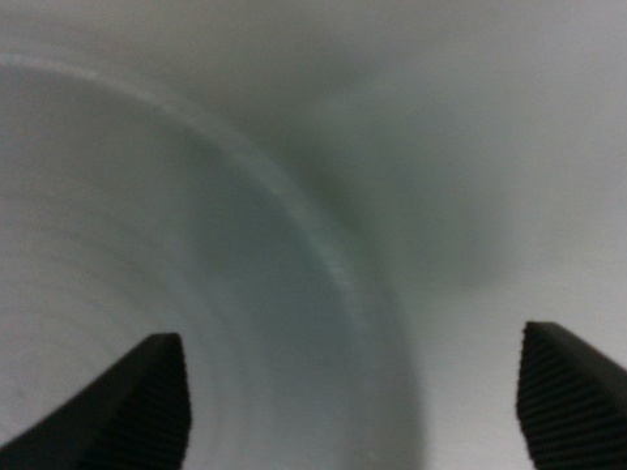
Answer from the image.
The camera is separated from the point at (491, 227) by 5.5 in.
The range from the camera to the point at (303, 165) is 5.4 in.
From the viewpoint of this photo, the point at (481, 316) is 5.7 in away.
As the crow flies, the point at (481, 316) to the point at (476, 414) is 1.1 in.
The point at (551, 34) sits 5.1 in from the camera.
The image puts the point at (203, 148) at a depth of 5.4 in.
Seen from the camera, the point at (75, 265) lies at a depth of 5.7 in.
